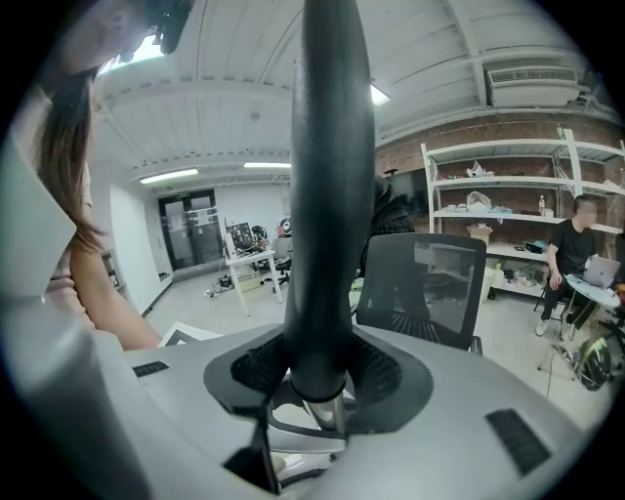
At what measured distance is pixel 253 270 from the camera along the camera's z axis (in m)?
2.812

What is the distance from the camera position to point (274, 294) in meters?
2.419

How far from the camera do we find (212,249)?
15.035 ft

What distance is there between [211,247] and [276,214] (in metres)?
2.699

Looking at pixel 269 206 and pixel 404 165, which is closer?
pixel 404 165

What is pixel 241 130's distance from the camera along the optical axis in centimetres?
214.0

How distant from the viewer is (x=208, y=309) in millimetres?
2099

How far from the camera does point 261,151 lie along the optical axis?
10.480 feet

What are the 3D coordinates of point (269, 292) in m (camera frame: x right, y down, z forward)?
(-0.837, 0.699, 2.512)

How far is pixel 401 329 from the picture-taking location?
552 mm

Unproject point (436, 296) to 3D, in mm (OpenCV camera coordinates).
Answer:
(465, 168, 471)

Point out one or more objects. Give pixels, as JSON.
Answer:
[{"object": "seated person", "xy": [576, 245]}, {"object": "brick wall", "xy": [439, 138]}, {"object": "long black plastic nozzle", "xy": [332, 196]}]

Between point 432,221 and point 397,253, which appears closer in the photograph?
point 397,253

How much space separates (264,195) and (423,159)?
5017 millimetres

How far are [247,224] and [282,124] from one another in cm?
216.2

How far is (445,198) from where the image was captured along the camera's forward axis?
1.920 meters

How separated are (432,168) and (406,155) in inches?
31.84

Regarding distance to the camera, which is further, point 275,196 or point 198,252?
point 275,196
